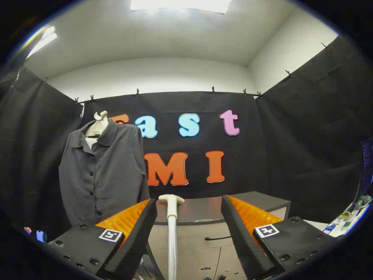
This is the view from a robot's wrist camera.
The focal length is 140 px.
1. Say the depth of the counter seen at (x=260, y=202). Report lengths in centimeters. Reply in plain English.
The range from the camera to the counter seen at (x=260, y=202) is 49.3 centimeters.
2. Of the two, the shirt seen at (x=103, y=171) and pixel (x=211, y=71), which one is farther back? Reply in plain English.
In this photo, of the shirt seen at (x=103, y=171) and pixel (x=211, y=71), the more distant one is pixel (x=211, y=71).
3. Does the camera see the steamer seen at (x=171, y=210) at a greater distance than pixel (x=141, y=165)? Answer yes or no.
No
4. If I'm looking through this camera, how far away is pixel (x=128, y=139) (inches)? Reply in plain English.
The range from the camera to pixel (x=128, y=139) is 22.9 inches.
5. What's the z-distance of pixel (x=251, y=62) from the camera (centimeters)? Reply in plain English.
Along the camera's viewing axis, pixel (x=251, y=62) is 236.9 centimeters out.
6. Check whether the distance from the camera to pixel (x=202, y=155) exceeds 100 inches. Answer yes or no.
No
